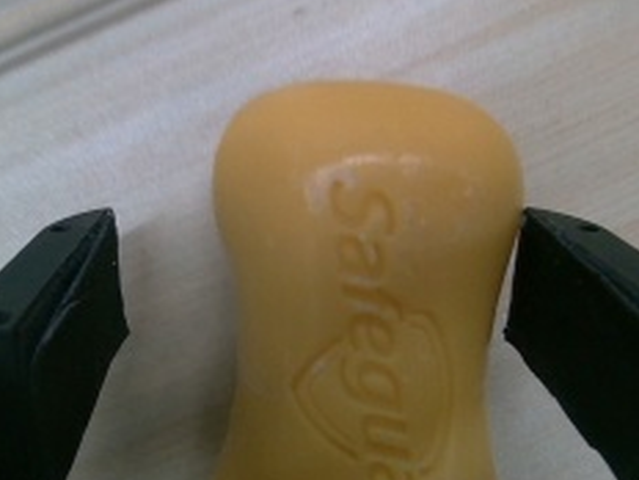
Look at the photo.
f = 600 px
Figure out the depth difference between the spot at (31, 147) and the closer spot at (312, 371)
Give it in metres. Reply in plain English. 0.033 m farther.
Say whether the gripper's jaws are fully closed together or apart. The jaws are apart, with one on each side of the view.
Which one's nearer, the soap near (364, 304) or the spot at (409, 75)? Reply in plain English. The soap near (364, 304) sits closer.
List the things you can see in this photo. There is an orange-yellow bar of soap, two black gripper fingers and a pale surface with a faint grain.
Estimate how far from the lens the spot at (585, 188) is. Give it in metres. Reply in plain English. Around 0.129 m.
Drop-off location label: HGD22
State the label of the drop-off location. The drop-off location label is HGD22.
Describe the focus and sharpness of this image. The image is rather soft and slightly blurry, with little fine detail.
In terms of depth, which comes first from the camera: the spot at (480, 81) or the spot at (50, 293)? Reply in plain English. Should be the spot at (50, 293).
